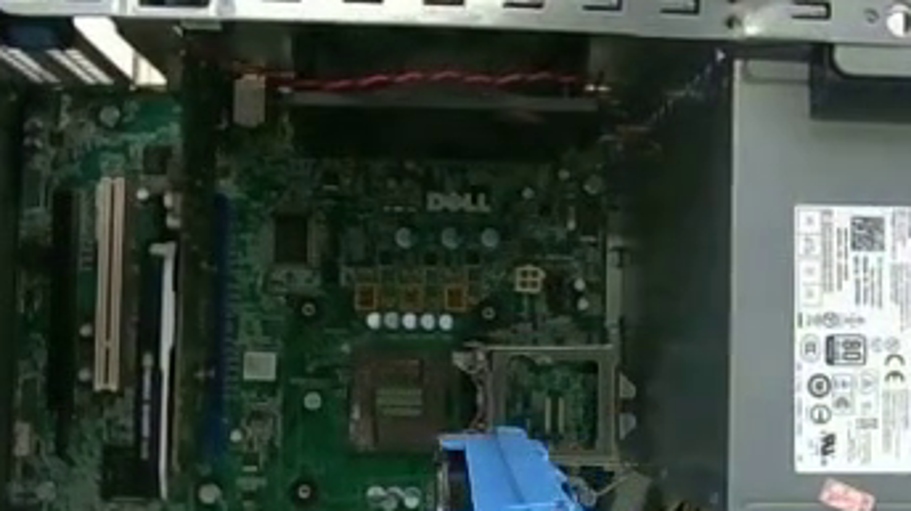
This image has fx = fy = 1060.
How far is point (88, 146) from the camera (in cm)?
43.3
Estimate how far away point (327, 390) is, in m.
0.434
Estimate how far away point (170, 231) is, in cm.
37.5
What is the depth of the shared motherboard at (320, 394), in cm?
42.9
